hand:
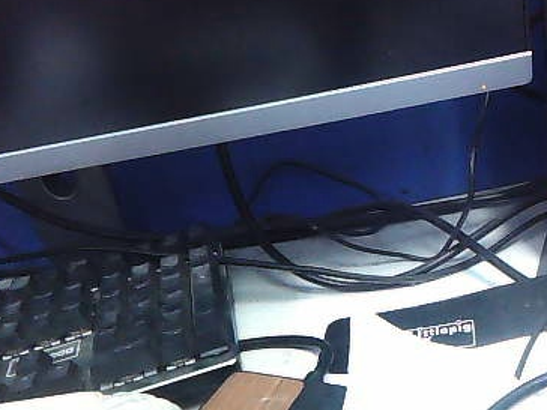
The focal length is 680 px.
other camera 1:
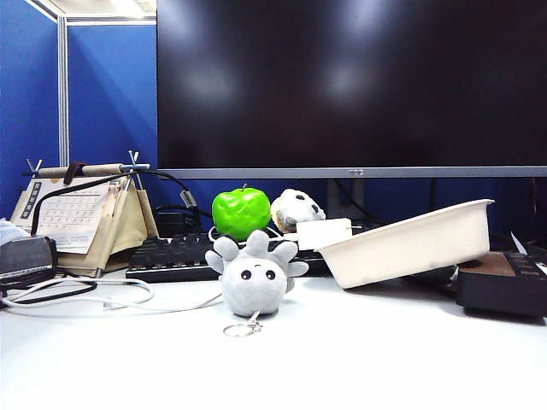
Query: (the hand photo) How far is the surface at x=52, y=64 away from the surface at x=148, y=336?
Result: Approximately 15.5 cm
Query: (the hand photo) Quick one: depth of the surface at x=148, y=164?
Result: Approximately 54.2 cm
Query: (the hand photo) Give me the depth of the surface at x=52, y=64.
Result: Approximately 37.9 cm
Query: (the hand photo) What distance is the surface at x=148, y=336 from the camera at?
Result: Approximately 39.0 cm
